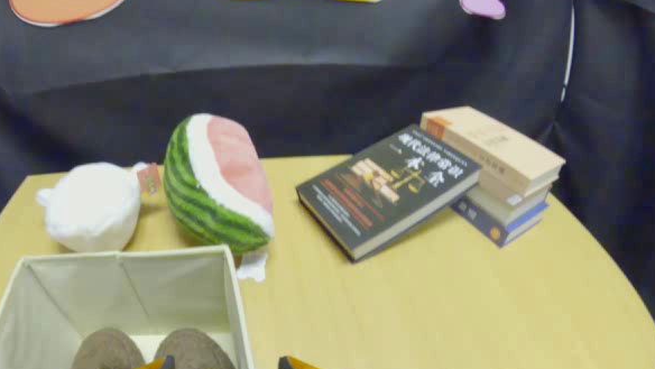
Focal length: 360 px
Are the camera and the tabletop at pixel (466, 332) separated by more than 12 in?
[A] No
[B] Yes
B
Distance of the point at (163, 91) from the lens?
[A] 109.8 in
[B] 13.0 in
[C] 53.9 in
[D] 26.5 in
D
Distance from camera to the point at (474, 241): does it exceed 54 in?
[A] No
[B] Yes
A
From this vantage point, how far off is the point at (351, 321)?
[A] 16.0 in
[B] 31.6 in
A
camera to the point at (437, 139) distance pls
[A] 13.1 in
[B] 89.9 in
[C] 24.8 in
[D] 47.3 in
C
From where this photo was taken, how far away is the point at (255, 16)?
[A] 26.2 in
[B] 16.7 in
A
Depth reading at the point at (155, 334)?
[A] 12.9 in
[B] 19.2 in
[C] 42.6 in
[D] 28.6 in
A
